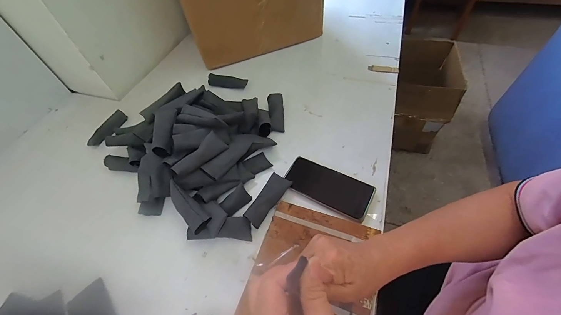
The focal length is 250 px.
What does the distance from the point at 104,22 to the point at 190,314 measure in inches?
26.72

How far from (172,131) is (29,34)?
0.475m

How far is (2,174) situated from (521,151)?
187.3 centimetres

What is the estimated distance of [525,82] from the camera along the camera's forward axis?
124.2 cm

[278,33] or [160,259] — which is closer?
[160,259]

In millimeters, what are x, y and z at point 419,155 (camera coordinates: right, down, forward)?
(790, -10, 1428)

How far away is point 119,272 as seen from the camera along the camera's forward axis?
415mm

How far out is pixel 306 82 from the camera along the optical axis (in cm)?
65.5

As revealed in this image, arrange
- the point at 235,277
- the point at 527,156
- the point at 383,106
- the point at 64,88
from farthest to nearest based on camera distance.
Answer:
1. the point at 527,156
2. the point at 64,88
3. the point at 383,106
4. the point at 235,277

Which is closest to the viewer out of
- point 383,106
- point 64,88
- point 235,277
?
point 235,277

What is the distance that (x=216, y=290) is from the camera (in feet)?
1.274

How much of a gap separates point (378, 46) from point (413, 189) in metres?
0.835

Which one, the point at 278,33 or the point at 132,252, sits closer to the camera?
the point at 132,252

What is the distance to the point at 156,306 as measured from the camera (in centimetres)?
38.2

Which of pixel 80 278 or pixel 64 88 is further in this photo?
pixel 64 88

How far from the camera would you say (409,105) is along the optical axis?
1.191 m

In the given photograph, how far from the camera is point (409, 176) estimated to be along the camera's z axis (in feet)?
4.401

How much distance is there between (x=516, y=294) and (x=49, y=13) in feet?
2.831

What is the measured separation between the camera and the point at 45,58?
644 mm

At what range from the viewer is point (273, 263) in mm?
389

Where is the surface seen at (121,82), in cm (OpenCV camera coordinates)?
(-43.4, -20.7, 68.7)

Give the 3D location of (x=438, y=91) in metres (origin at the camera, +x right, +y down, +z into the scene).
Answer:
(0.697, -0.291, 1.109)

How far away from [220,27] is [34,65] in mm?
488
